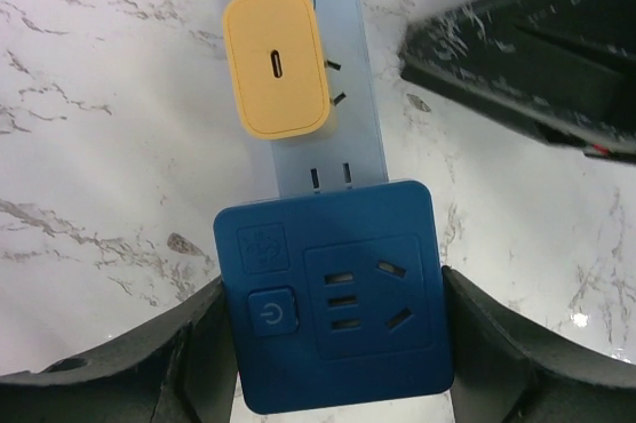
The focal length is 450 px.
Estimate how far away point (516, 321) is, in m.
0.10
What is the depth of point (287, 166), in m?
0.17
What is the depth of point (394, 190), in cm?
11.8
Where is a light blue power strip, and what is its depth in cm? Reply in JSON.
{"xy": [331, 159], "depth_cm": 16.9}
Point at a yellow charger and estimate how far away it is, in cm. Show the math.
Location: (271, 32)
Edges: (231, 72), (322, 55)
Size in the image = sqrt((322 - 231)^2 + (72 - 55)^2) = 93 px
Real size: about 2.7 cm
Depth = focal length * real size / size in the image = 450 * 2.7 / 93 = 13.1 cm
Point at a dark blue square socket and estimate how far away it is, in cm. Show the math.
Location: (333, 273)
Edges: (319, 195), (349, 403)
Size in the image = sqrt((349 - 319)^2 + (403 - 195)^2) = 210 px
Real size: about 5.8 cm
Depth = focal length * real size / size in the image = 450 * 5.8 / 210 = 12.4 cm
